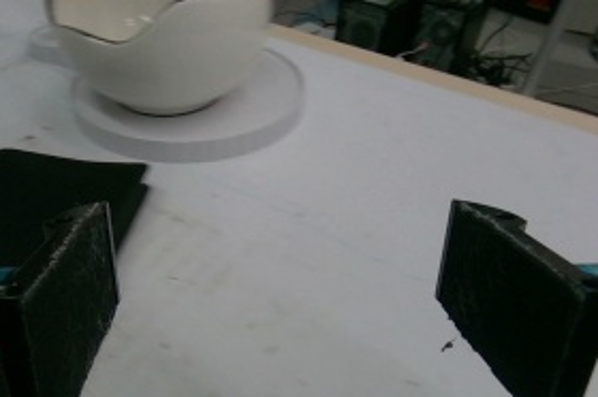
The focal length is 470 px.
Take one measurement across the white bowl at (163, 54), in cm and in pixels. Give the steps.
Real span ≈ 11.3 cm
Edge pixels: (69, 57), (259, 57)
Apparent span = 259 − 69 = 190 px
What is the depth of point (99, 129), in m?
0.29
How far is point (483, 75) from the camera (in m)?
1.73
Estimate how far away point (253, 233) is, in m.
0.24
